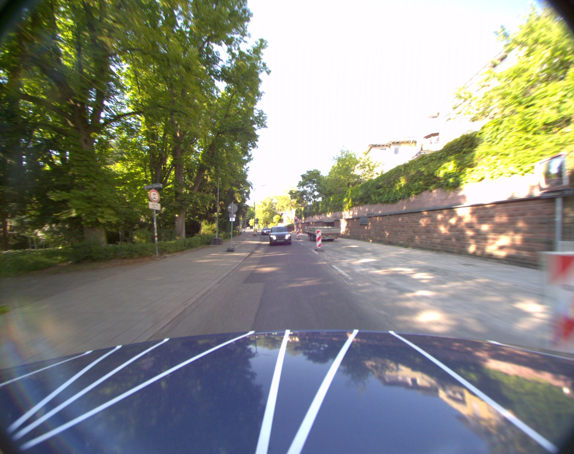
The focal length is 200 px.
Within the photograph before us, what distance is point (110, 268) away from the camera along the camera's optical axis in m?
8.52

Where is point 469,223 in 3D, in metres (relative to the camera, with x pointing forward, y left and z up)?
(8.85, -7.94, 0.24)

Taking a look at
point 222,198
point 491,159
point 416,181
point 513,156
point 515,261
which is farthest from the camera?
point 222,198

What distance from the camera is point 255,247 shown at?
53.7ft

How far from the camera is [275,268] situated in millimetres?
8124

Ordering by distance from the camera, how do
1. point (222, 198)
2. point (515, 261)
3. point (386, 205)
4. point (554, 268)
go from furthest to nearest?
1. point (222, 198)
2. point (386, 205)
3. point (515, 261)
4. point (554, 268)

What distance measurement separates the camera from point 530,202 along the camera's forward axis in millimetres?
6678

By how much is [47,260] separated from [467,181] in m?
20.0

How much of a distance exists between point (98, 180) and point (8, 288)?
18.8 feet

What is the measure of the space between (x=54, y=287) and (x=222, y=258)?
560 cm

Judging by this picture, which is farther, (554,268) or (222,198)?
(222,198)

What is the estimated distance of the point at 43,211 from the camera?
446 inches

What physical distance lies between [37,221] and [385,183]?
2243 centimetres

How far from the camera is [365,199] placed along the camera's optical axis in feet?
65.8

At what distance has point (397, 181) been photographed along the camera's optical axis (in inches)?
588

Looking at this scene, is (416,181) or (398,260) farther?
(416,181)

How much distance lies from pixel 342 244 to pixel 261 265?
10230mm

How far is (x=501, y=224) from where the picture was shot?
752 cm

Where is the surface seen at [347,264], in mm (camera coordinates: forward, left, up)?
(8510, -2506, -1496)

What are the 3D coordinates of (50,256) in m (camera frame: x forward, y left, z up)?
(9.57, 11.30, -1.29)

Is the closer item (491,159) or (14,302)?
(14,302)

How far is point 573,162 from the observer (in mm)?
6040

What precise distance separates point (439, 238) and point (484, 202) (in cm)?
248
